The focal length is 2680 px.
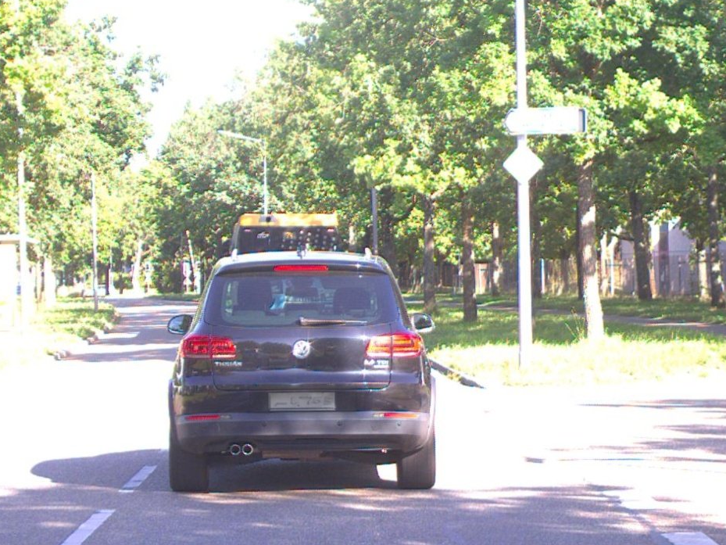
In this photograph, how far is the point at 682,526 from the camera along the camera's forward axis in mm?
15868

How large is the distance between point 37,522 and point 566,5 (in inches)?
1060

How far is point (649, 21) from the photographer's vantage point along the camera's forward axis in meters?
41.8

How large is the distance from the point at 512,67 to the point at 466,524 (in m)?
26.1

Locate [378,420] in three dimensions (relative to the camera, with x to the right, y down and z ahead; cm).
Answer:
(10, 95, 1732)

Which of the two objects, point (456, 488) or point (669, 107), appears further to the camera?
point (669, 107)

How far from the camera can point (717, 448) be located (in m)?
22.3

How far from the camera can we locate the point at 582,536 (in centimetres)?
1532

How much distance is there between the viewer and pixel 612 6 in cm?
4169

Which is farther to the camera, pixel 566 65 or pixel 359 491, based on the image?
pixel 566 65

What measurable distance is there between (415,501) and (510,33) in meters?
25.6

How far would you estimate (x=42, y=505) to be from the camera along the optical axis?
17989mm

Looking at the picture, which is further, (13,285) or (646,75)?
(13,285)

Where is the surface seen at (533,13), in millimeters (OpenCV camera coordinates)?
(2693, -4057, 42279)

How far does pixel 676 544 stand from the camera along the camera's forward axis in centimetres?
1488

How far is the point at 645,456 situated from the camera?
21.7 meters

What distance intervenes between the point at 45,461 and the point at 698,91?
76.9ft

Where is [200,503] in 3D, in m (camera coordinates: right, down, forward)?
(-1.08, 1.52, 17.72)

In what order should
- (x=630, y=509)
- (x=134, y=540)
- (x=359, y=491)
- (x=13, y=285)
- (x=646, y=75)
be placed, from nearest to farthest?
(x=134, y=540), (x=630, y=509), (x=359, y=491), (x=646, y=75), (x=13, y=285)

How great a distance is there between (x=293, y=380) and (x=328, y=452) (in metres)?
0.52

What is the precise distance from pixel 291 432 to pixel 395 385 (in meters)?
0.74

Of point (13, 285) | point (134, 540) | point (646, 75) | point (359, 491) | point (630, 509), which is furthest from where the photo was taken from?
point (13, 285)

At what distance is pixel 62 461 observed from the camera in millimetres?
22228
